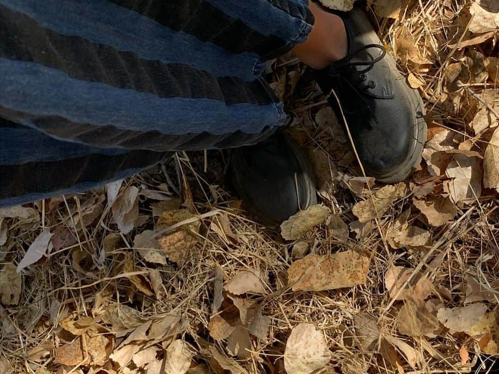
(1) dist the black leather shoe located at (376, 104) to the spot at (71, 0)?
a: 0.22 m b: 0.38 m
Solution: b
(2) Given the black leather shoe located at (376, 104) and the spot at (71, 0), return the one farther from the camera.
a: the black leather shoe located at (376, 104) b: the spot at (71, 0)
Solution: a
(3) Distance of the spot at (26, 173) relative to the spot at (268, 257)?
a: 0.60 m b: 0.19 m c: 1.04 m d: 0.34 m
Solution: d
(4) Out of the spot at (414, 177) and the spot at (26, 173), which one is the farther away?
a: the spot at (414, 177) b: the spot at (26, 173)
Solution: a
(5) how far away is the spot at (268, 257) from the camera in this shot
a: 2.30 m b: 3.63 m c: 1.46 m d: 0.93 m
Solution: d
